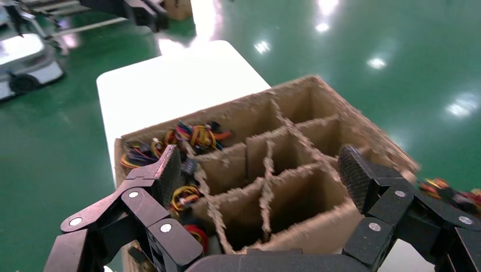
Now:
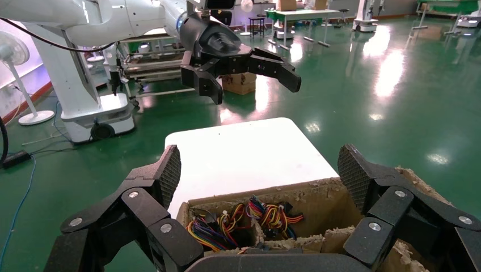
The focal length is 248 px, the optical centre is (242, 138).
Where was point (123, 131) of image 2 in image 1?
[51, 80]
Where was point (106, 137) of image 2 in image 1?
[31, 89]
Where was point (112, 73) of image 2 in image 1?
[8, 8]
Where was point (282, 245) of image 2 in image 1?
[210, 157]
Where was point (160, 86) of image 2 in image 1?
[81, 20]
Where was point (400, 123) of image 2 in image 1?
[339, 32]
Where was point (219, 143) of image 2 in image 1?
[156, 77]
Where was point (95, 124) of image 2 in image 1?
[10, 77]
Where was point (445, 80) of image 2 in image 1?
out of view
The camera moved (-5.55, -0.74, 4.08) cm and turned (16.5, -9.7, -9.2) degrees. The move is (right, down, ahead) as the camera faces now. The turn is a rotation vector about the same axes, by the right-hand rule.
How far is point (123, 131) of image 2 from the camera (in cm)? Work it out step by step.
Same point in image 1: (51, 80)
Lens distortion: small
Corrected for the turn = (51, 80) rotated by (-16.5, 9.7, 9.2) degrees = (121, 132)
Parallax in x = 121 - 123 = -2 px, too small to triangulate
Estimated depth: about 247.7 cm
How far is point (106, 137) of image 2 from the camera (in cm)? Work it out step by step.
Same point in image 1: (31, 89)
Lens distortion: small
Corrected for the turn = (31, 89) rotated by (-16.5, 9.7, 9.2) degrees = (103, 137)
Parallax in x = 103 - 106 = -3 px, too small to triangulate
Estimated depth: about 233.6 cm
